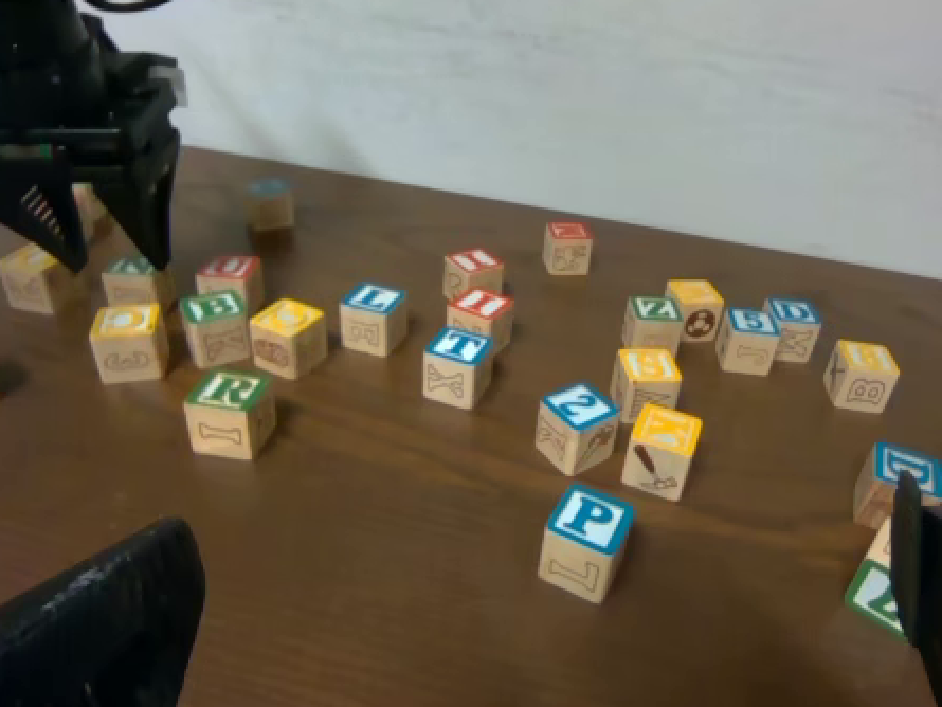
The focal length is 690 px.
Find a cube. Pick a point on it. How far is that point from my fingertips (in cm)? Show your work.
Where the fingertips would meet: pixel (540, 581), depth ≈ 9.5 cm
Cube: pixel (578, 415), depth ≈ 33.3 cm
Forward = object depth − fingertip depth = 33.3 − 9.5 = 23.8 cm
Right of the fingertips ≈ 1.8 cm
Down from the fingertips ≈ 0.7 cm
Straight-line distance = √(forward² + right² + down²) = √(23.8² + 1.8² + 0.7²) = 23.9 cm
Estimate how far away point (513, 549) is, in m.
0.30
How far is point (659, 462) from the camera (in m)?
0.33
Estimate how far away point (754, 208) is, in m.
0.59
